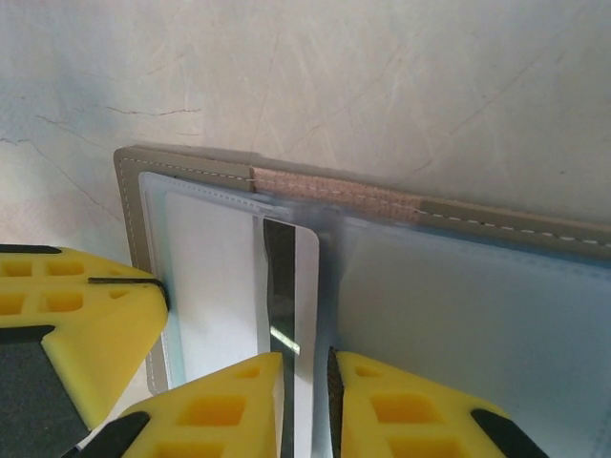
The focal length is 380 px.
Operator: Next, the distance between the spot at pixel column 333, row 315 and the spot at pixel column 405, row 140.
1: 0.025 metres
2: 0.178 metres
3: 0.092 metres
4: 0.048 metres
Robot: 4
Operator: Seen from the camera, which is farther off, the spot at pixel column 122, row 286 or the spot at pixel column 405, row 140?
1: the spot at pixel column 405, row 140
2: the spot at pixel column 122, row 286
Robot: 2
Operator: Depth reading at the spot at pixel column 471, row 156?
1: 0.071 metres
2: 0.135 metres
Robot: 1
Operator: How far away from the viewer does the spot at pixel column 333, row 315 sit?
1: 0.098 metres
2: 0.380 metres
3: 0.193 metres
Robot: 1
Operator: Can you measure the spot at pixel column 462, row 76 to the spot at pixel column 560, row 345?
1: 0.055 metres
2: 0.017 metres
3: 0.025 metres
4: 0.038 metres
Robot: 1
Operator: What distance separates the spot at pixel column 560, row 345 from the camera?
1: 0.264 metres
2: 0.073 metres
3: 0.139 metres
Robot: 2
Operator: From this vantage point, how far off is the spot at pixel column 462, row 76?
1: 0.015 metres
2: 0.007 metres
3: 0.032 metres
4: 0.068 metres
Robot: 4
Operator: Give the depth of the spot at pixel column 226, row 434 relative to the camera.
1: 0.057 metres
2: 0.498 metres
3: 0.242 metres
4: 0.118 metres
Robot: 1
